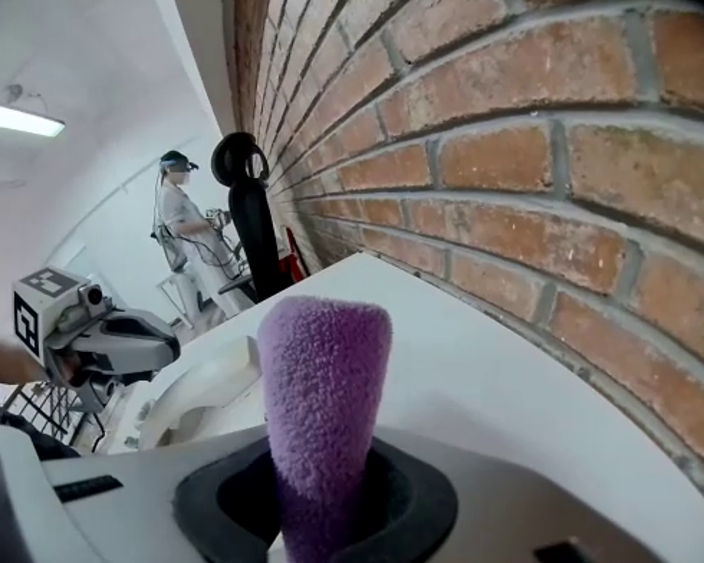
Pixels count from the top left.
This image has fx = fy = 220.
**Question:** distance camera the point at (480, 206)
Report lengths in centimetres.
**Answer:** It's 18.7 cm away.

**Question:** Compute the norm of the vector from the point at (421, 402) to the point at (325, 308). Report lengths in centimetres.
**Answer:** Estimated: 15.7 cm.

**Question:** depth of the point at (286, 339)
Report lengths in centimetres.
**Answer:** It's about 6.1 cm away.

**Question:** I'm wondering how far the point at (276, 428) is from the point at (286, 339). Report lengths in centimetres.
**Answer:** Estimated: 2.9 cm.

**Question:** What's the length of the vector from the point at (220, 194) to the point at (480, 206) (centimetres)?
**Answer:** The distance is about 324.9 cm.

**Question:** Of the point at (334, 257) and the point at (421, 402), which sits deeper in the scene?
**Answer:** The more distant is the point at (334, 257).

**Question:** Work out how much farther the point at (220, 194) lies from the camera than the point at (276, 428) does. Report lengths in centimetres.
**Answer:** 252.6 cm behind.

